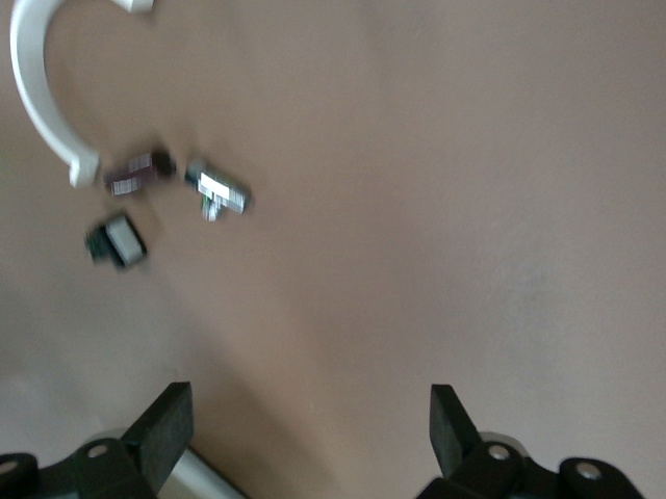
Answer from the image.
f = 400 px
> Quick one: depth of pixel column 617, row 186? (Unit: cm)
The estimated depth of pixel column 617, row 186 from the camera is 29.4 centimeters.
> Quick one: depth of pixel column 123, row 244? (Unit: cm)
The estimated depth of pixel column 123, row 244 from the camera is 39.9 centimeters.
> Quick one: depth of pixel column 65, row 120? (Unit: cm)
The estimated depth of pixel column 65, row 120 from the camera is 37.9 centimeters.
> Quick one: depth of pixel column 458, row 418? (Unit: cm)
The estimated depth of pixel column 458, row 418 from the camera is 12.5 centimeters.
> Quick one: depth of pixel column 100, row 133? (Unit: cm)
The estimated depth of pixel column 100, row 133 from the camera is 37.6 centimeters.
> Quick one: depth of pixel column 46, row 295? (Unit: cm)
The estimated depth of pixel column 46, row 295 from the camera is 48.9 centimeters.
